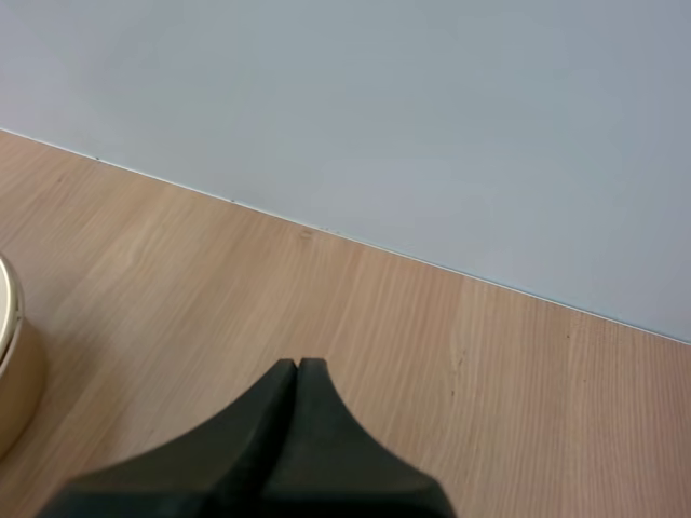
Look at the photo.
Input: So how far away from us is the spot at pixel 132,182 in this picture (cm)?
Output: ~36.8 cm.
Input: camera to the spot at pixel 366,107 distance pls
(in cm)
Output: ~24.2 cm.
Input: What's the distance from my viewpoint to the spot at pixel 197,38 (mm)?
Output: ~244 mm.
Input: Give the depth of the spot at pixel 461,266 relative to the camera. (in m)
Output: ~0.323 m.
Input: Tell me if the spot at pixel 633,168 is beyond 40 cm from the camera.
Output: No.
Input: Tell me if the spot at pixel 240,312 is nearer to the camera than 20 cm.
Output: No.
